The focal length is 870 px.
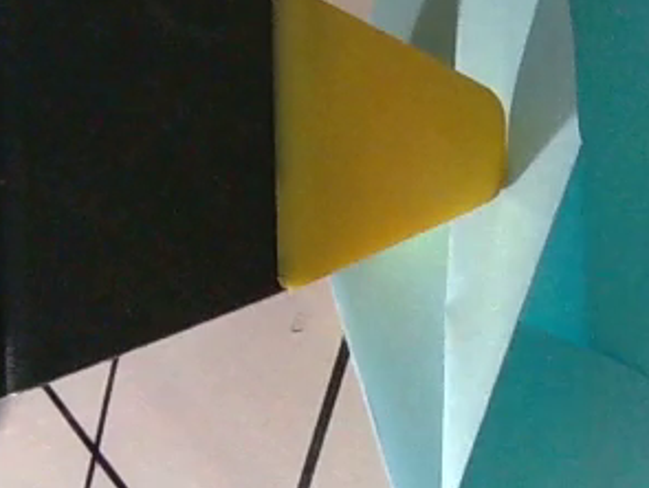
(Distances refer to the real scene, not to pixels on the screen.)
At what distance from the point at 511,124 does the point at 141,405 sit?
0.18 m

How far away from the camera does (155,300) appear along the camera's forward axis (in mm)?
102

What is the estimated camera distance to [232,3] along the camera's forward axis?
0.326 ft

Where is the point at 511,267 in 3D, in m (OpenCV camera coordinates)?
(0.026, 0.003, 0.119)

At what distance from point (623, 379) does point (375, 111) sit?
0.06 meters

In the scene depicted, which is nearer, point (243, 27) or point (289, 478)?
point (243, 27)

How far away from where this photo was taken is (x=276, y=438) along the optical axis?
0.689ft

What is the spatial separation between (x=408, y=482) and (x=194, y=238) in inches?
3.60

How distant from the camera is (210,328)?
236 mm

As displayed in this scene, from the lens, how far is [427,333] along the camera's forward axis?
0.563 ft

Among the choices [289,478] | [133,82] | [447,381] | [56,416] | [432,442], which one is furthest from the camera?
[56,416]

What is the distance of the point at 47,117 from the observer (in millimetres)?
99

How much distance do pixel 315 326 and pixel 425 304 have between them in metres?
0.04

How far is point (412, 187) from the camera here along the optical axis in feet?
0.36

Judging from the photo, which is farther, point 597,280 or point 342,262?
point 597,280

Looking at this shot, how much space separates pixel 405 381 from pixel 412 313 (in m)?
0.01

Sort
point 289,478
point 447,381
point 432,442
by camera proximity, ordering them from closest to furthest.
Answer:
1. point 447,381
2. point 432,442
3. point 289,478

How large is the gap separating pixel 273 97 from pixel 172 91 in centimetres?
1.1

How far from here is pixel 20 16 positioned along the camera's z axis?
0.10 meters

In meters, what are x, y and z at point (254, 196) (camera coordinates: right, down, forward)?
(-0.008, -0.005, 0.101)

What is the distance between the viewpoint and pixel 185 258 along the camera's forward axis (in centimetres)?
10.1

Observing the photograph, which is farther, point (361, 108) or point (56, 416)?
point (56, 416)

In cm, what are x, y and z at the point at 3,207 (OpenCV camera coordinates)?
(-3.6, -0.4, 10.1)
